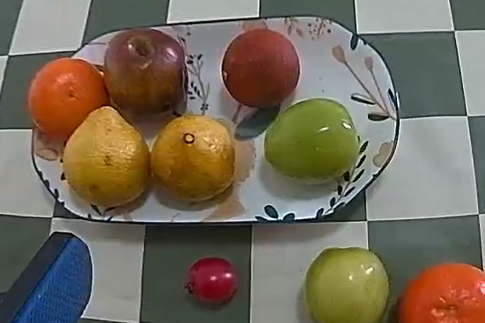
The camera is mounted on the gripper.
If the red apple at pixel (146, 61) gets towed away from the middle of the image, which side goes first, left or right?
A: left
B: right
A
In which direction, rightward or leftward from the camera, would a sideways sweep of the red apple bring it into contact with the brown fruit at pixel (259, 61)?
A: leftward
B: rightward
B
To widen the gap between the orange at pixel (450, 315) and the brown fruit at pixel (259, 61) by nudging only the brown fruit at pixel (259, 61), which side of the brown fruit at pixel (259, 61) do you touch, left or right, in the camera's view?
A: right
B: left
A
